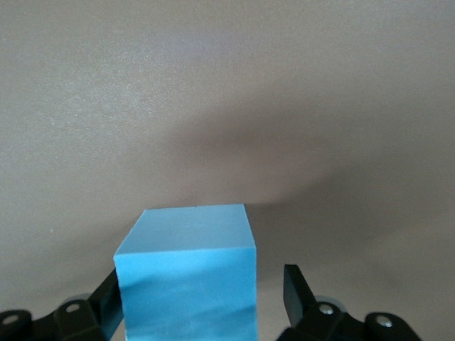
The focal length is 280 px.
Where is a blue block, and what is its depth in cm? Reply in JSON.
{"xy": [185, 259], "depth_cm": 11.9}
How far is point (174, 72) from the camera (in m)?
0.157
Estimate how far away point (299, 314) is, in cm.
11.7
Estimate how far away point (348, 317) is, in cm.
10.6
